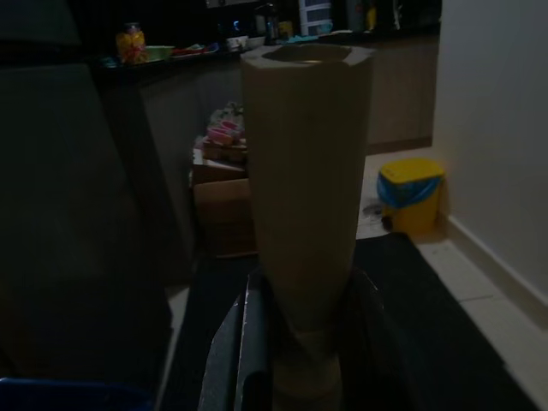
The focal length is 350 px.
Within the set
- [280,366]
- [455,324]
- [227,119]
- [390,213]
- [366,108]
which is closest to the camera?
[366,108]

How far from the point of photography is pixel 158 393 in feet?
2.777

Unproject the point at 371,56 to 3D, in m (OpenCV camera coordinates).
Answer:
(0.017, -0.026, 0.062)

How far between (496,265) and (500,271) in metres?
0.021

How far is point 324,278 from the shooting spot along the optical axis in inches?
3.06

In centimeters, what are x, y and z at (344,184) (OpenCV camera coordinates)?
(1.4, -0.3, 6.7)

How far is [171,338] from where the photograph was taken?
3.290 ft

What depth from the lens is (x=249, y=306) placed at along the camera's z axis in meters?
0.075

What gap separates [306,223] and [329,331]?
0.112 feet

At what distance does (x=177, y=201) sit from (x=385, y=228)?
81.8 cm

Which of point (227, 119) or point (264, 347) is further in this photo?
point (227, 119)

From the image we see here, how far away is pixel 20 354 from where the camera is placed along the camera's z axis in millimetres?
501

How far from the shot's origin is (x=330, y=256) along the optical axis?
0.074 meters

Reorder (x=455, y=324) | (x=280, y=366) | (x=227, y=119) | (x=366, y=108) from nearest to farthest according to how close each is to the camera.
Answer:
1. (x=366, y=108)
2. (x=280, y=366)
3. (x=455, y=324)
4. (x=227, y=119)

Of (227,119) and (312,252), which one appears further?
(227,119)

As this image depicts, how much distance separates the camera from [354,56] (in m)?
0.060

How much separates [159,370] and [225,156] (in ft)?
2.539

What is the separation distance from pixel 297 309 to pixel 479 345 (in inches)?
39.68

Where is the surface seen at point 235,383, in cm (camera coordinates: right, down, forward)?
(-0.7, 3.4, 6.5)

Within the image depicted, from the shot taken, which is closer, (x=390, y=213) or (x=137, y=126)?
(x=137, y=126)

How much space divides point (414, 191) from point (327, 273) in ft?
4.251

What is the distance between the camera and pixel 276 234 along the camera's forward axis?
0.071 m

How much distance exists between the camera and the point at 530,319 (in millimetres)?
926
